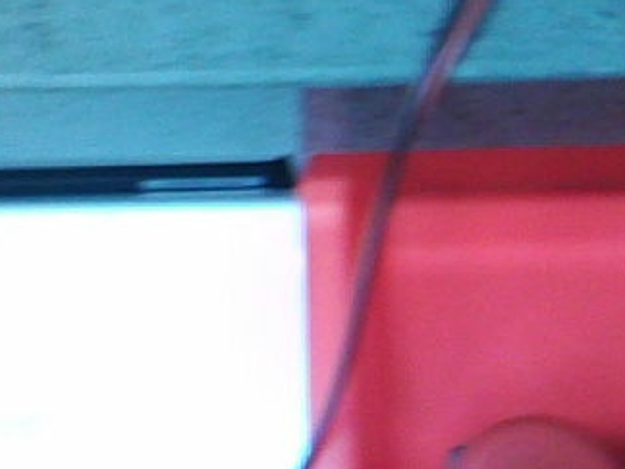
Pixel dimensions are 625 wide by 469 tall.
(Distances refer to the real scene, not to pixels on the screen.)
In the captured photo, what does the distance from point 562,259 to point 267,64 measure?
12.1cm

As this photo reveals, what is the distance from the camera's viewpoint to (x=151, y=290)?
0.299m

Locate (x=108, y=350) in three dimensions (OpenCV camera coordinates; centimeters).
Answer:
(-6.3, 3.6, 29.4)

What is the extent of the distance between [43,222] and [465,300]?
138mm

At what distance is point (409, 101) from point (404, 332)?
92 millimetres

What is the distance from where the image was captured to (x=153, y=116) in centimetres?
22.8

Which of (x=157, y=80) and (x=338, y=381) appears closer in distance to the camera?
(x=157, y=80)

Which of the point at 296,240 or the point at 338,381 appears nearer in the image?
the point at 338,381

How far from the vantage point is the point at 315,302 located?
0.852 ft

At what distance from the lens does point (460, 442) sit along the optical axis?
0.271 meters

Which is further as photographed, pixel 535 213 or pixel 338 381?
pixel 535 213

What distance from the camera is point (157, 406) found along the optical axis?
28.7cm

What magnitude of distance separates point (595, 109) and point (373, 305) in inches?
3.49

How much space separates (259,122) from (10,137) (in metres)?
0.063

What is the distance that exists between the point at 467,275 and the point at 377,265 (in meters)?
0.028

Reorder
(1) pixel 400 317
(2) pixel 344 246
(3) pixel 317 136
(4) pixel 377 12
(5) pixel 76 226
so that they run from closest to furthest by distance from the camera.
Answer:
1. (4) pixel 377 12
2. (3) pixel 317 136
3. (2) pixel 344 246
4. (1) pixel 400 317
5. (5) pixel 76 226

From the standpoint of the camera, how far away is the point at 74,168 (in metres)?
0.312

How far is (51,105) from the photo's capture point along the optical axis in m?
0.223

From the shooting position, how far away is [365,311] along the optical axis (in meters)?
0.264

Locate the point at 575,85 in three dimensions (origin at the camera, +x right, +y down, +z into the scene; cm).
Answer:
(5.8, -3.2, 20.8)

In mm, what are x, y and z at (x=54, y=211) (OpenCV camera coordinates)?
(-83, -7, 311)

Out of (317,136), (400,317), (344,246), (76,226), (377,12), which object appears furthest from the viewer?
(76,226)

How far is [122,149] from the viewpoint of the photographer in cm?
24.7
